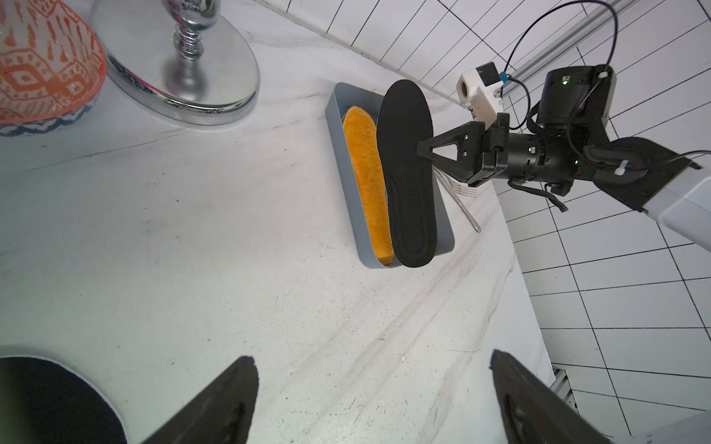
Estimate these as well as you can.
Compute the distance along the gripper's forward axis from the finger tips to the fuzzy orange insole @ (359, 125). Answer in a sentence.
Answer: Along the tool axis, the fuzzy orange insole @ (359, 125) sits beyond the tool tip by 35.3 cm.
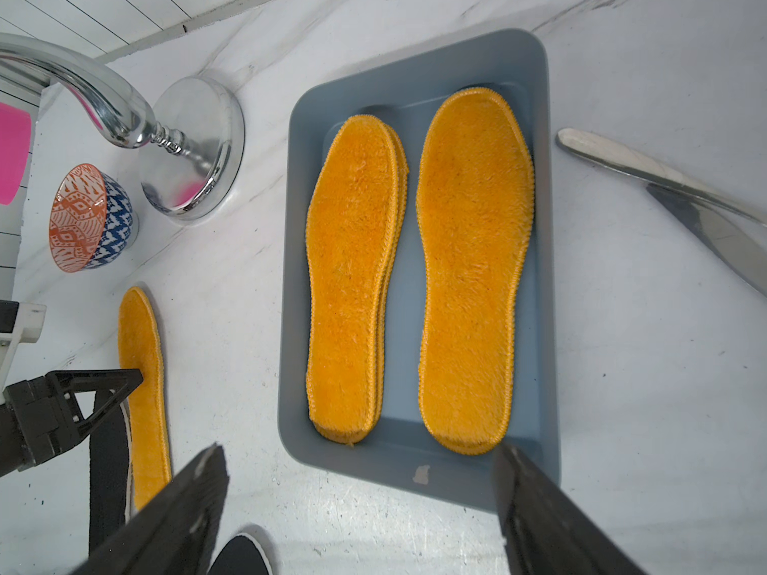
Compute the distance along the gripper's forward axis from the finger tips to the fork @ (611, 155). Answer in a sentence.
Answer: Along the tool axis, the fork @ (611, 155) sits beyond the tool tip by 15.9 cm.
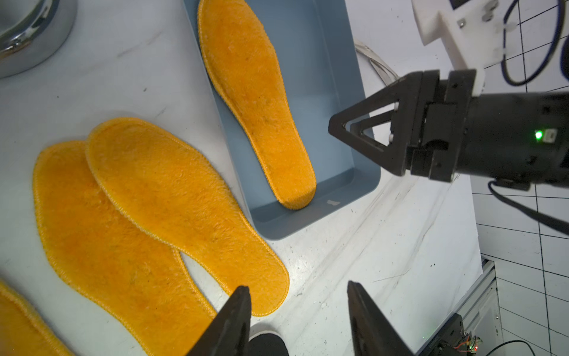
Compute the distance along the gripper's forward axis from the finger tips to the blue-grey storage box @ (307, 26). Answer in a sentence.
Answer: Along the tool axis, the blue-grey storage box @ (307, 26) sits beyond the tool tip by 25.5 cm.
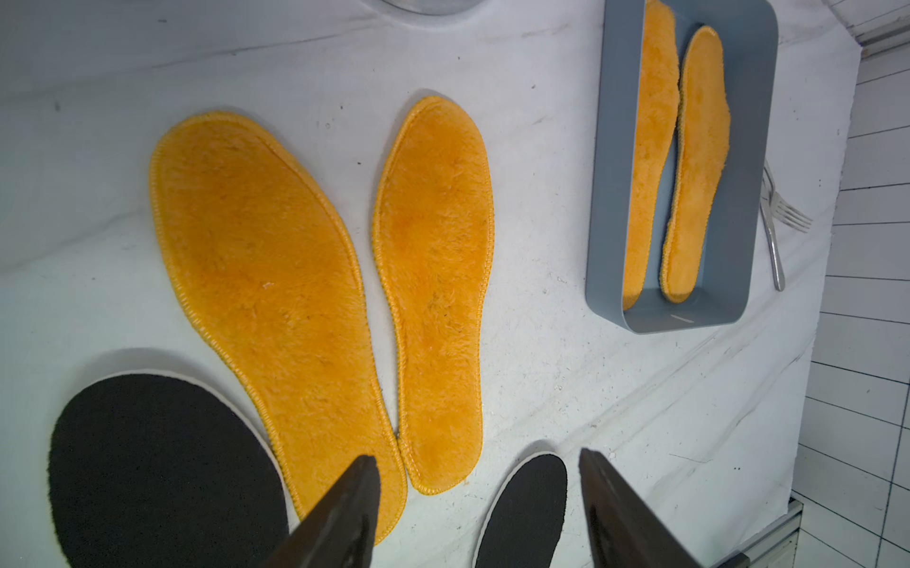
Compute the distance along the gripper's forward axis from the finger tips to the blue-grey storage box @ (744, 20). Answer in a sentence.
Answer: Along the tool axis, the blue-grey storage box @ (744, 20) sits beyond the tool tip by 29.5 cm.
